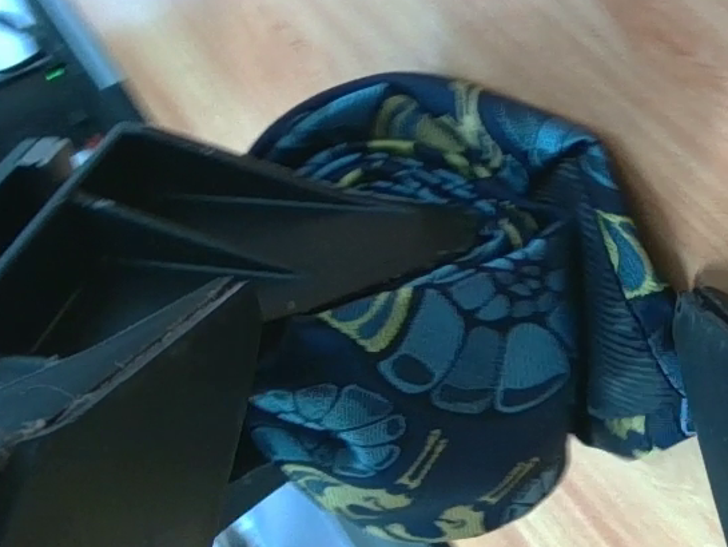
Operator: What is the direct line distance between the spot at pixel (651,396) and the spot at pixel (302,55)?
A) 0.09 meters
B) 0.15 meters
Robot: B
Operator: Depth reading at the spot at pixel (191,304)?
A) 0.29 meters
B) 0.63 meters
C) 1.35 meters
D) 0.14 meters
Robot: D
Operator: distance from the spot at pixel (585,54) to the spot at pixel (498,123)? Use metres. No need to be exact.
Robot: 0.03 meters
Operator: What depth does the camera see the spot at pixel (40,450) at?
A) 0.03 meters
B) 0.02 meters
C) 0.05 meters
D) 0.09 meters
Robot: D
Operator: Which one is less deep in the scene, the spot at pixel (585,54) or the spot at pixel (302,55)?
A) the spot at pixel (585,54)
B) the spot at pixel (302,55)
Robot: A
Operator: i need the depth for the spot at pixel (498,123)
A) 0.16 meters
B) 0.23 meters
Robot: A
